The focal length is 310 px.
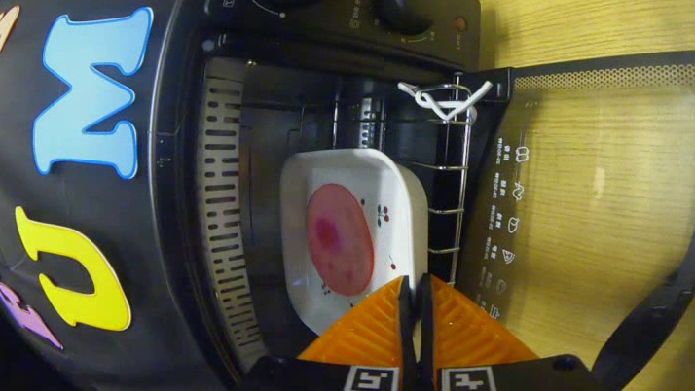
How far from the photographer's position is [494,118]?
150 millimetres

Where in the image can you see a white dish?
[347, 169]

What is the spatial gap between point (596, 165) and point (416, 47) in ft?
0.36

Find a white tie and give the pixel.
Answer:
[444,107]

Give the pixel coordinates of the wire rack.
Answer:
[456,184]

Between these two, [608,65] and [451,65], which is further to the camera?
[451,65]

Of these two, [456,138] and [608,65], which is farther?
[456,138]

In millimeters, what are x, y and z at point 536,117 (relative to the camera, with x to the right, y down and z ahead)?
(93, -43, 131)

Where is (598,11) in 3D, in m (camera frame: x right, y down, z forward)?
(0.118, -0.102, 0.089)

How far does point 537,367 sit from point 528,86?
145 mm

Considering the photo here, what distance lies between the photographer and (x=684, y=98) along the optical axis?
2.55 inches

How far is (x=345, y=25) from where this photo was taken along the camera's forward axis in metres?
0.12

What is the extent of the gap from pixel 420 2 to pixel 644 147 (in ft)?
0.43

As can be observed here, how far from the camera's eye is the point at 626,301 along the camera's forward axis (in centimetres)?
9.3

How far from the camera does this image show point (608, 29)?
0.09 m

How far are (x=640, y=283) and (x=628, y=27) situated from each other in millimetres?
140

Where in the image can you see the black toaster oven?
[338,4]

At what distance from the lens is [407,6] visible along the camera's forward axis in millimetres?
115

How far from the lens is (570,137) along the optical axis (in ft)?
0.38

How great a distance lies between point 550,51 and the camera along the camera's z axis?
11.7 centimetres
